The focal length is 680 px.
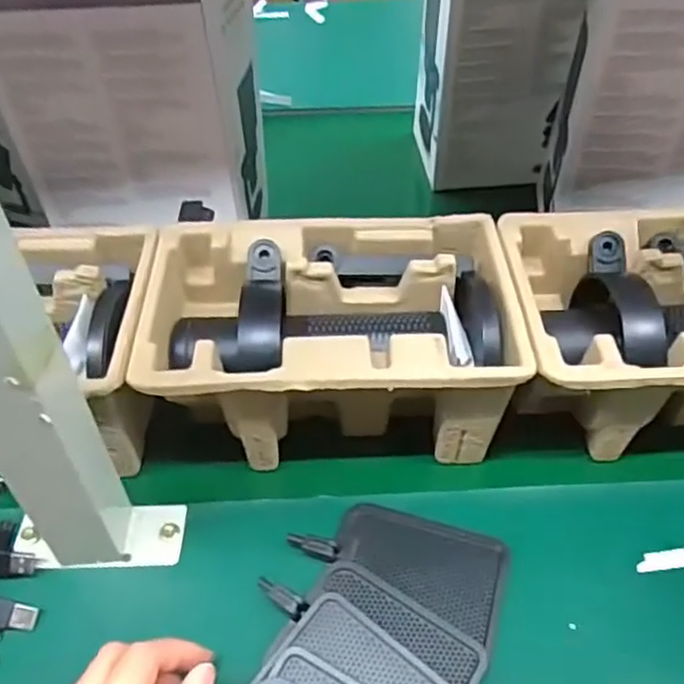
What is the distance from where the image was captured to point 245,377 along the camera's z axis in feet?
1.203

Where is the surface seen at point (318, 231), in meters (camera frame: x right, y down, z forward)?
(-0.016, -0.076, 0.462)

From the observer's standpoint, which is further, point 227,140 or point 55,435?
point 227,140

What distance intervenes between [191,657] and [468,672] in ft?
0.464

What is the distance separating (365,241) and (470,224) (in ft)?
0.245

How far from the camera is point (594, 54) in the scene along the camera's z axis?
1.579 ft

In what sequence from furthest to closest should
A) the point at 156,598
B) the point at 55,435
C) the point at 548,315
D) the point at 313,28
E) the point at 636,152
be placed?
the point at 313,28, the point at 636,152, the point at 548,315, the point at 156,598, the point at 55,435

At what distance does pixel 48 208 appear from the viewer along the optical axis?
1.679 ft

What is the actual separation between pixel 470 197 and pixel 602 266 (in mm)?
261

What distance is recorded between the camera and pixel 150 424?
1.555ft

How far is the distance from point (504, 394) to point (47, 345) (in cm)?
25.4

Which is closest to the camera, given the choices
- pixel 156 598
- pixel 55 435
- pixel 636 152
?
pixel 55 435

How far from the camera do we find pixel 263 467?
0.447 m

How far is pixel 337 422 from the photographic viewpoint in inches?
18.26

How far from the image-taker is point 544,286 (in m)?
0.471

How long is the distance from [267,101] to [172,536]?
547mm

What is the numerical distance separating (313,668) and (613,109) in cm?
42.4

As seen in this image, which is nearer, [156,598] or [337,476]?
[156,598]

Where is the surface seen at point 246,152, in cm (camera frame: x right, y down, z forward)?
(-7.4, -14.7, 52.6)

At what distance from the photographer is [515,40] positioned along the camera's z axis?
1.893 ft

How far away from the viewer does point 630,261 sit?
45.1cm

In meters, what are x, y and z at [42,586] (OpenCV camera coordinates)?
(-0.172, 0.140, 0.388)
